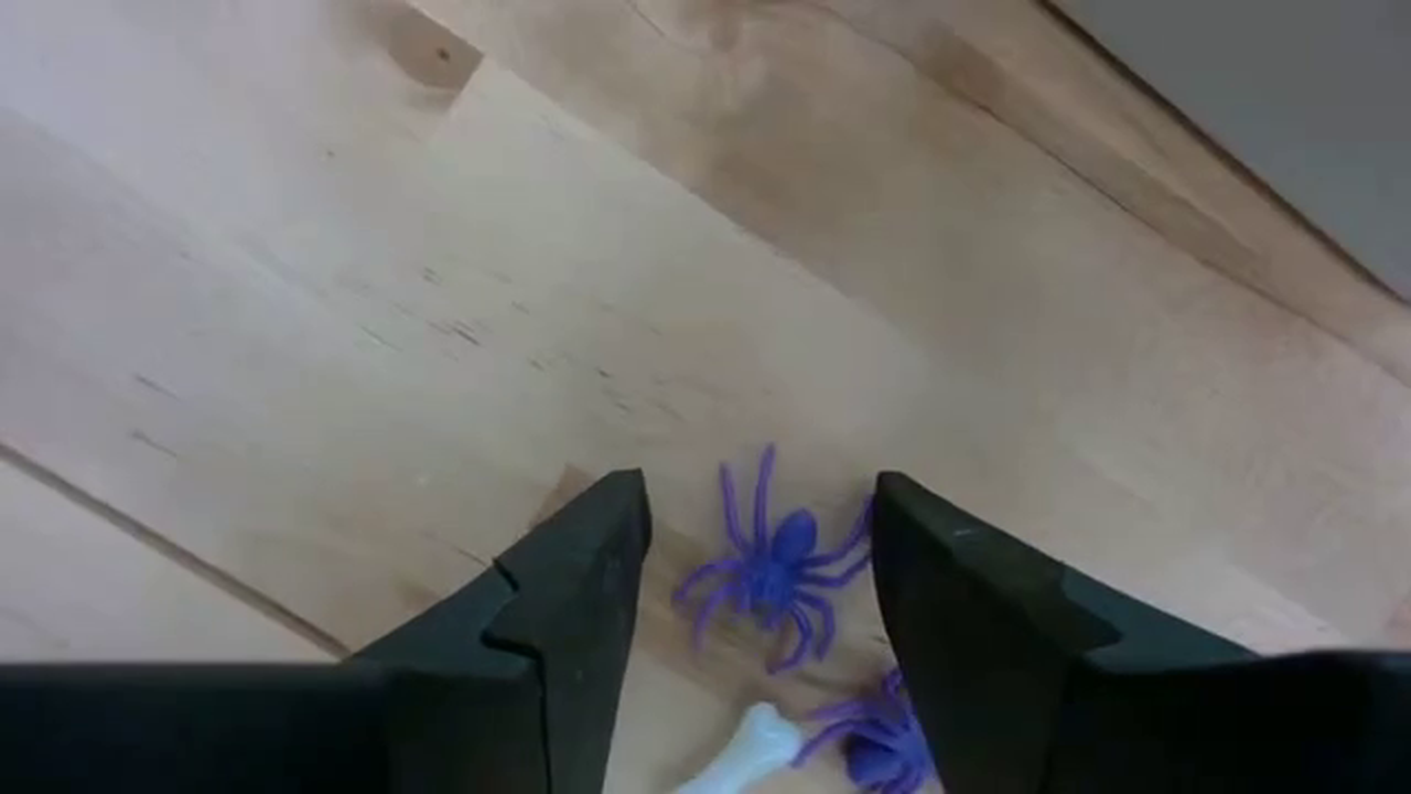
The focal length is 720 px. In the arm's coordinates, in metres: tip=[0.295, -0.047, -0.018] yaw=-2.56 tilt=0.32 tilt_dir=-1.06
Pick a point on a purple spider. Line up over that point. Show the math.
Purple spider: at (770, 565)
Spot straight below the gripper: (767, 513)
Offset right in the image ≈ 0.000 m
Offset up in the image ≈ -0.009 m
Image right, in the arm's axes = (cos(yaw), sin(yaw)) = (cos(-2.56), sin(-2.56)) = (-0.836, -0.549)
Image up, in the arm's axes = (-sin(yaw), cos(yaw)) = (0.549, -0.836)
Move = offset right · image right + offset up · image up = 0.000 · (-0.836, -0.549) + (-0.009) · (0.549, -0.836) = (-0.005, 0.008) m
New position = tip + move = (0.295, -0.047) + (-0.005, 0.008) = (0.290, -0.039) m
Length of the move = √((-0.005)² + 0.008²) = 0.009 m
Lined up to begin with (within 0.02 m)? 0.009 < 0.02, so yes
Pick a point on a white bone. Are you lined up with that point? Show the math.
White bone: at (739, 757)
Spot straight below the gripper: (767, 513)
Offset right in the image ≈ -0.004 m
Offset up in the image ≈ -0.038 m
Image right, in the arm's axes = (cos(yaw), sin(yaw)) = (cos(-2.56), sin(-2.56)) = (-0.836, -0.549)
Image up, in the arm's axes = (-sin(yaw), cos(yaw)) = (0.549, -0.836)
Move = offset right · image right + offset up · image up = -0.004 · (-0.836, -0.549) + (-0.038) · (0.549, -0.836) = (-0.018, 0.034) m
New position = tip + move = (0.295, -0.047) + (-0.018, 0.034) = (0.277, -0.013) m
Length of the move = √((-0.018)² + 0.034²) = 0.038 m
Lined up (within 0.02 m)? 0.038 ≥ 0.02, so no
